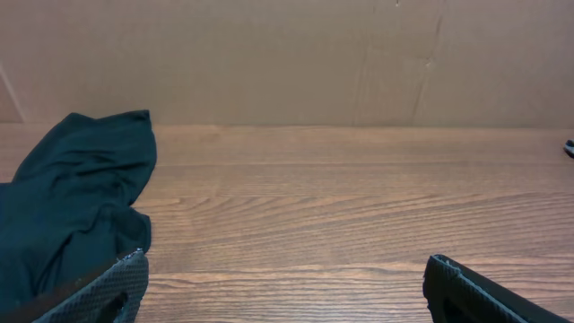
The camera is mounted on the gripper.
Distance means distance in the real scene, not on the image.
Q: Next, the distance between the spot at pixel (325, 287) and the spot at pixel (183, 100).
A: 0.450 metres
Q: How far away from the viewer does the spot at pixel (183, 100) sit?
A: 0.573 metres
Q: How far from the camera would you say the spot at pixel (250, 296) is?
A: 0.269 metres
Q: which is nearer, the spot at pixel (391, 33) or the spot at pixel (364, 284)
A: The spot at pixel (364, 284)
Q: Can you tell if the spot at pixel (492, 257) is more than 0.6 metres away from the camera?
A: No
